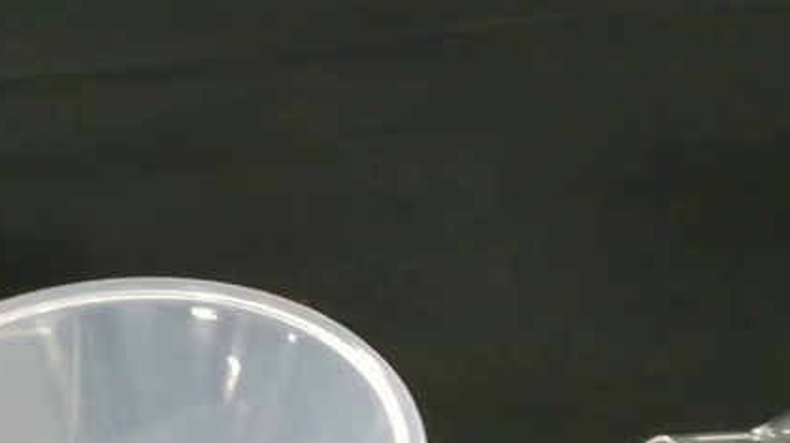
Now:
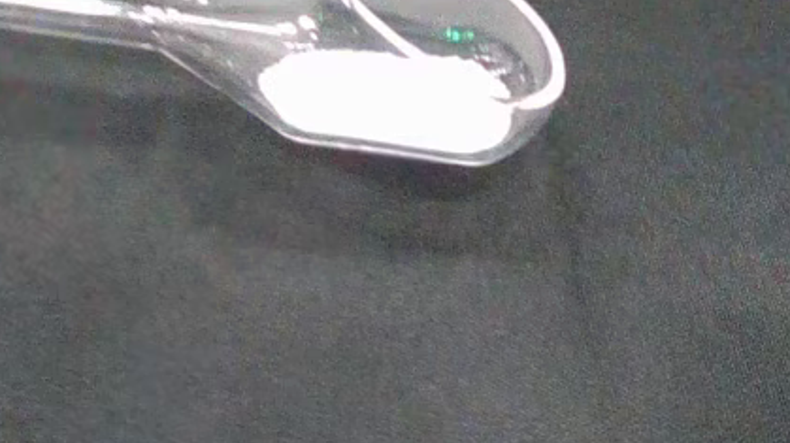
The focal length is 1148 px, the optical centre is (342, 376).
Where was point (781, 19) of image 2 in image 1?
out of view
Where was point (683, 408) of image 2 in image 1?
out of view
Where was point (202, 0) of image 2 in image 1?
out of view
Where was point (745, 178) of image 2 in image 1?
out of view
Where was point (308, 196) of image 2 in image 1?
out of view
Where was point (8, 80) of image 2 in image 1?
out of view
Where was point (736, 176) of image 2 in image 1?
out of view
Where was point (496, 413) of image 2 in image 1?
out of view
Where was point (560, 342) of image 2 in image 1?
out of view
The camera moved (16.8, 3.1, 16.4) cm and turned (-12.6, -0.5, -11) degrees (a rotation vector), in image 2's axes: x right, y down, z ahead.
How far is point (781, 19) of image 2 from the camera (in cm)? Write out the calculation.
Match in image 1: out of view, so can't triangulate
Depth: about 25.0 cm
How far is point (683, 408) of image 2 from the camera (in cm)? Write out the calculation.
Match in image 1: out of view, so can't triangulate
Depth: about 18.8 cm
